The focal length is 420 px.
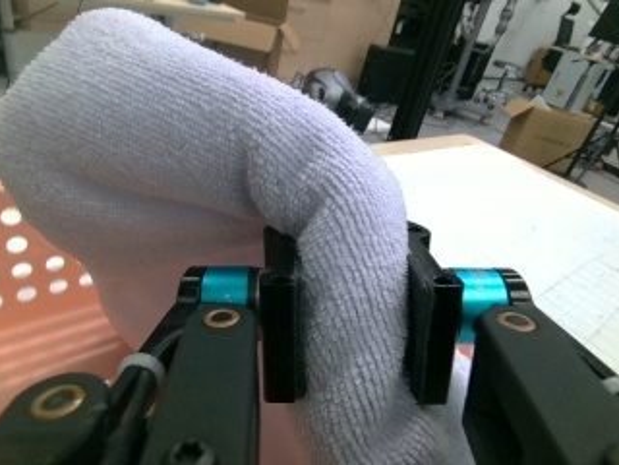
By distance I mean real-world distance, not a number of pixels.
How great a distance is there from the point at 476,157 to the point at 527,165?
97mm

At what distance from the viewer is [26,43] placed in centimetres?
148.2

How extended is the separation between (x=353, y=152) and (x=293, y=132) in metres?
0.01

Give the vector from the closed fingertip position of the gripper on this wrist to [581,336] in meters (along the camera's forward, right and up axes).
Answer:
(0.221, 0.208, -0.075)

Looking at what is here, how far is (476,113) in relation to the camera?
373.3 cm

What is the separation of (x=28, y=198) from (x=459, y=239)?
0.39 m

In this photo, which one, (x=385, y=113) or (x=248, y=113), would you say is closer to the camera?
(x=248, y=113)

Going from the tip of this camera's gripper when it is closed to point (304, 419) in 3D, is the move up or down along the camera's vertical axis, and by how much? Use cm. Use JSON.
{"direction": "down", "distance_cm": 3.0}

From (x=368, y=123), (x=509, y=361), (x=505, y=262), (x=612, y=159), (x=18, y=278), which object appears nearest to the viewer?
(x=509, y=361)

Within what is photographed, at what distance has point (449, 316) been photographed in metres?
0.08

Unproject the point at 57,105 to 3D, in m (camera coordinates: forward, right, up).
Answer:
(0.090, -0.055, 0.028)

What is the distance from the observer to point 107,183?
0.315ft

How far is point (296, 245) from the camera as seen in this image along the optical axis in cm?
8.7

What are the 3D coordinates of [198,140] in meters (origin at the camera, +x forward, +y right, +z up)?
(0.088, -0.023, 0.019)

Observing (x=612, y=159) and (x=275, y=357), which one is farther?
(x=612, y=159)

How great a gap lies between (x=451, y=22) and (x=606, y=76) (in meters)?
2.76

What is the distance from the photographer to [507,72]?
4.35m

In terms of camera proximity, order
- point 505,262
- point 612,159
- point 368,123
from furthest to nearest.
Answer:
1. point 612,159
2. point 368,123
3. point 505,262

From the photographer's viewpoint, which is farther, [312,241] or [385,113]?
[385,113]

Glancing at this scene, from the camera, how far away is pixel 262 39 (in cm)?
212.9

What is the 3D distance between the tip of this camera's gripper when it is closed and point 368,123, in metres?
2.54

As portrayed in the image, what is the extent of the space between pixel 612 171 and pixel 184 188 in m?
3.62

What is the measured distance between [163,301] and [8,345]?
0.14m

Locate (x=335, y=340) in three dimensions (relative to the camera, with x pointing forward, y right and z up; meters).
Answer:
(0.080, 0.005, -0.020)

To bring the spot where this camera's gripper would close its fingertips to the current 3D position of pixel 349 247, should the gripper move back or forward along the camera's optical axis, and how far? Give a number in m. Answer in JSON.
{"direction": "back", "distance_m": 0.032}

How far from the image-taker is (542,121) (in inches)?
105.55

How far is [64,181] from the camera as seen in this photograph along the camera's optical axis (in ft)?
0.32
